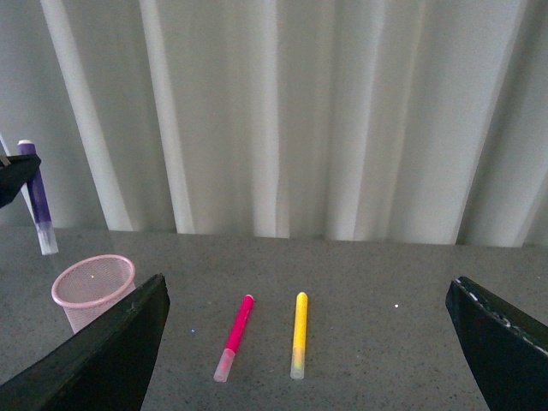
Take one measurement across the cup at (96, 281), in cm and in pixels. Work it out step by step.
True size ≈ 8.8 cm
Edges: (62, 307), (128, 259)
Size in pixels = √((128 - 62)² + (307 - 259)²) = 82 px
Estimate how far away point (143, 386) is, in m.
0.09
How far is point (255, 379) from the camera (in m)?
0.39
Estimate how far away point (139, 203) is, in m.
0.67
